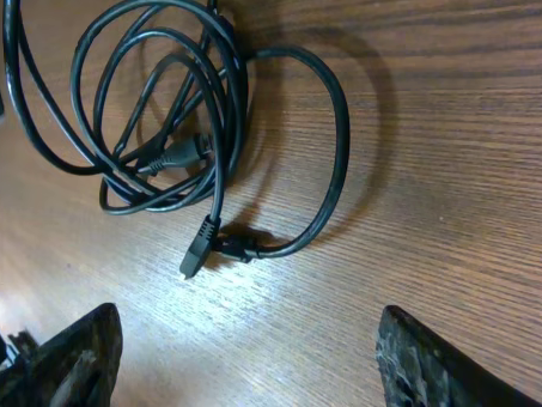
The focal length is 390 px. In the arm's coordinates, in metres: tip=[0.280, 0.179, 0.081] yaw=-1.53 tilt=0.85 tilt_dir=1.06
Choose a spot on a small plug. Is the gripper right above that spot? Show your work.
Small plug: pixel (200, 247)
Going straight down, the gripper lands at: (405, 270)
Offset right in the image ≈ -0.112 m
Offset up in the image ≈ -0.001 m
Image right, in the arm's axes = (cos(yaw), sin(yaw)) = (cos(-1.53), sin(-1.53)) = (0.041, -0.999)
Image up, in the arm's axes = (-sin(yaw), cos(yaw)) = (0.999, 0.041)
Move = offset right * image right + offset up * image up = -0.112 * (0.041, -0.999) + (-0.001) * (0.999, 0.041) = (-0.006, 0.112) m
Target = tip + move = (0.280, 0.179) + (-0.006, 0.112) = (0.274, 0.291) m
Length of the move = sqrt((-0.006)^2 + 0.112^2) = 0.112 m
Lined up (within 0.02 m)? 0.112 >= 0.02, so no
